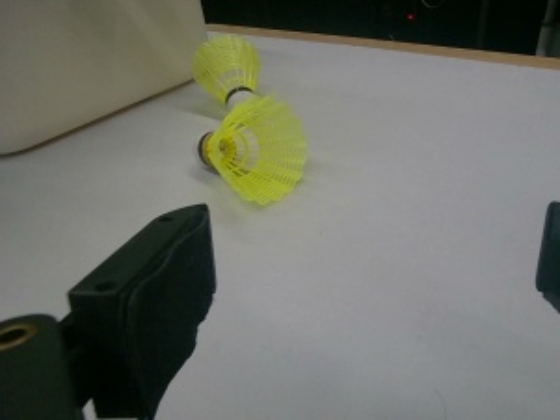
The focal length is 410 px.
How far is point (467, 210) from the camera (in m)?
0.23
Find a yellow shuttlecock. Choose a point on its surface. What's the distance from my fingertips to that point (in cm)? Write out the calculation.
Where the fingertips would meet: pixel (373, 220), depth ≈ 11.2 cm
Yellow shuttlecock: pixel (253, 149), depth ≈ 27.1 cm
Forward = object depth − fingertip depth = 27.1 − 11.2 = 15.9 cm
Right of the fingertips ≈ -6.7 cm
Down from the fingertips ≈ -3.8 cm
Straight-line distance = √(forward² + right² + down²) = √(15.9² + (-6.7)² + (-3.8)²) = 17.7 cm
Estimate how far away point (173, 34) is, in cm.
40.4
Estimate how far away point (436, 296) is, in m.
0.19
